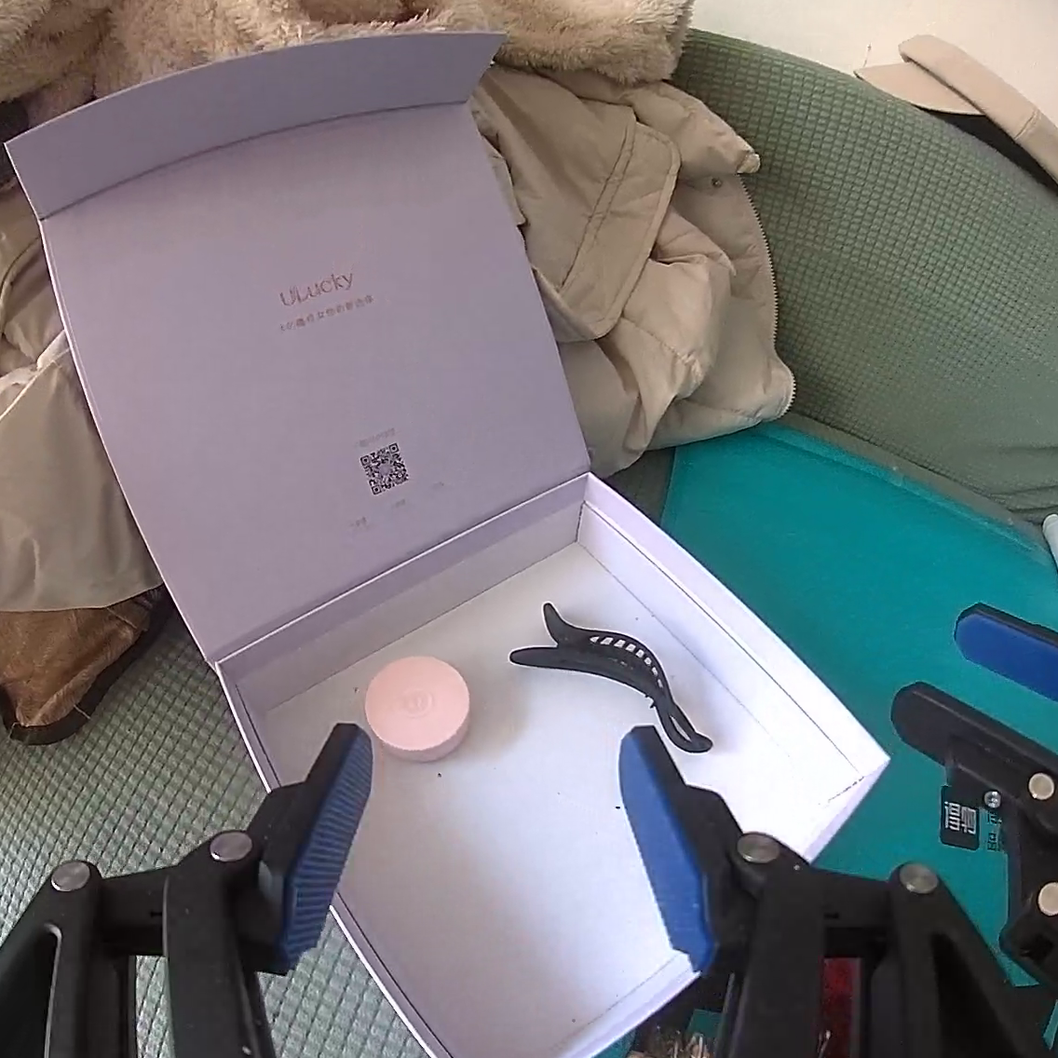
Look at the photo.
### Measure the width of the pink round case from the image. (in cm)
Width-wise, the pink round case comes in at 5.2 centimeters.

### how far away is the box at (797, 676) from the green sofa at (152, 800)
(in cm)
Measured in 3D, the distance from the green sofa to the box is 33.5 centimeters.

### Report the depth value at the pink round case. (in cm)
The depth of the pink round case is 26.5 centimeters.

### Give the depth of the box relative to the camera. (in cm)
Seen from the camera, the box lies at a depth of 24.3 centimeters.

